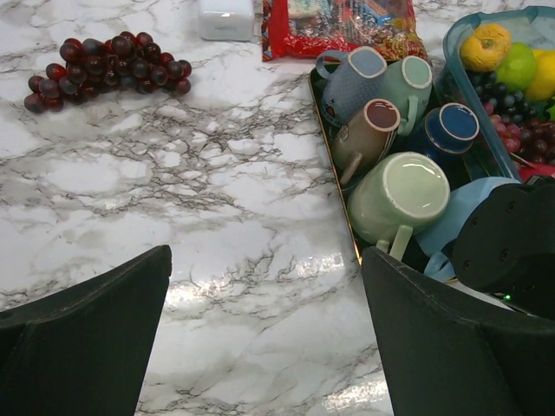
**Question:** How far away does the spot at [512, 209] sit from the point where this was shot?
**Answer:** It's roughly 17.0 cm from the lens.

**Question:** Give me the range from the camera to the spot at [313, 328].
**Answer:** The spot at [313, 328] sits about 37.3 cm away.

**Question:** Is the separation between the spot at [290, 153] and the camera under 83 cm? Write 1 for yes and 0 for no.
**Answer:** 1

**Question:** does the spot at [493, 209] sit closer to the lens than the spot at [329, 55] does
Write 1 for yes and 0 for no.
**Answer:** 1

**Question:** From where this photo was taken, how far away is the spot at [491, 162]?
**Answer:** 40.7 cm, roughly.

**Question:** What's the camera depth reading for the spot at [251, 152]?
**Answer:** Maybe 43.0 cm.

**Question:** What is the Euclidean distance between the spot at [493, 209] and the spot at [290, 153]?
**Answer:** Around 28.3 cm, point to point.

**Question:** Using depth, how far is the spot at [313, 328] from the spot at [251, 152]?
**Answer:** Best guess: 22.4 cm.

